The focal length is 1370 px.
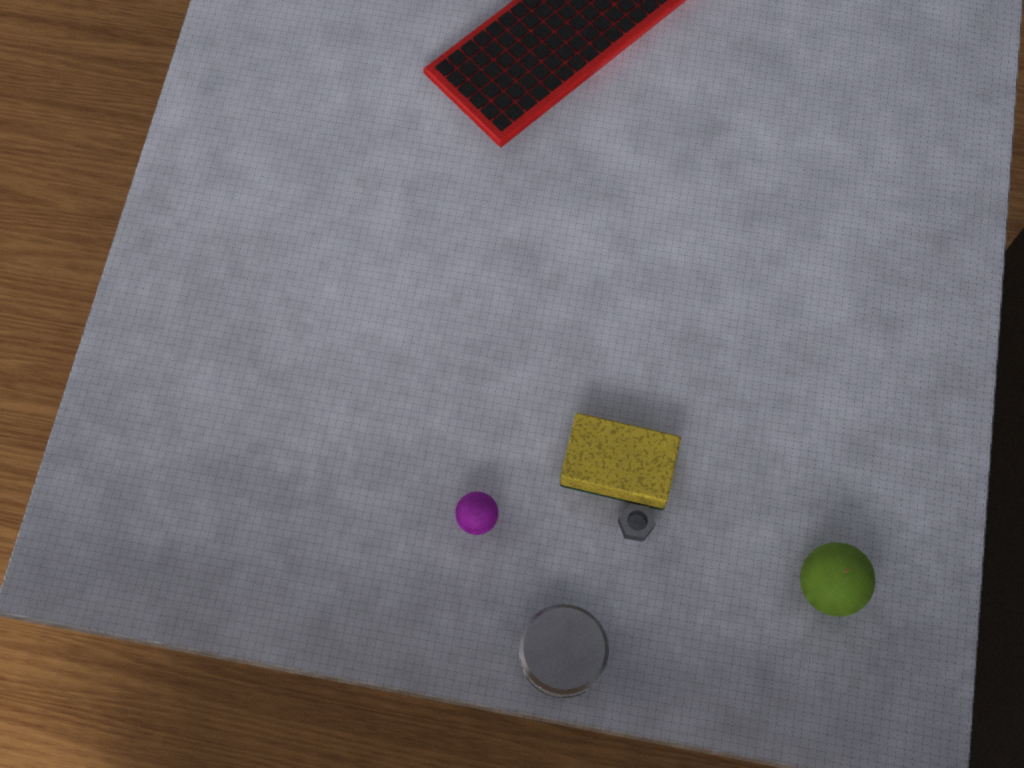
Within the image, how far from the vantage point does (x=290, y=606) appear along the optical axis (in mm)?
1341

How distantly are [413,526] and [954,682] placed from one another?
54.5 centimetres

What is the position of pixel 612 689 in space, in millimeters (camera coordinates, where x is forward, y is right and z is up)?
(1313, 96, -293)

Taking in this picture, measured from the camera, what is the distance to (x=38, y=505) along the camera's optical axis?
1.376m

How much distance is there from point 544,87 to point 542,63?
1.32 inches

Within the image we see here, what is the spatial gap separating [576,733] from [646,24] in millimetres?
1146

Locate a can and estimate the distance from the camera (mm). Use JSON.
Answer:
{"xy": [563, 651], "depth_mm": 1291}

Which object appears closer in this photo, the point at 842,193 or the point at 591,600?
the point at 591,600

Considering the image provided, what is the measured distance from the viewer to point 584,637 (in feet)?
4.249

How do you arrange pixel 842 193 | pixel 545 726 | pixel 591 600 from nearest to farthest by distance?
pixel 591 600 < pixel 842 193 < pixel 545 726

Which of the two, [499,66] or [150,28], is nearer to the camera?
[499,66]

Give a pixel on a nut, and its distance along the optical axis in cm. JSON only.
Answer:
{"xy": [642, 513], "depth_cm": 136.1}

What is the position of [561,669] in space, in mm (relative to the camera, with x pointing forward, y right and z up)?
(1285, 46, -268)

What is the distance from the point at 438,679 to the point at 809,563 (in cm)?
37.2

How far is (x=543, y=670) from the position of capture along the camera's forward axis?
4.214ft

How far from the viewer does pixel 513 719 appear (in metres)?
2.184

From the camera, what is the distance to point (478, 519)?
1.331 metres

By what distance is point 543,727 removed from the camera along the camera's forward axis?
85.82 inches

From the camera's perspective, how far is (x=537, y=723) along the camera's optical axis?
2182 millimetres
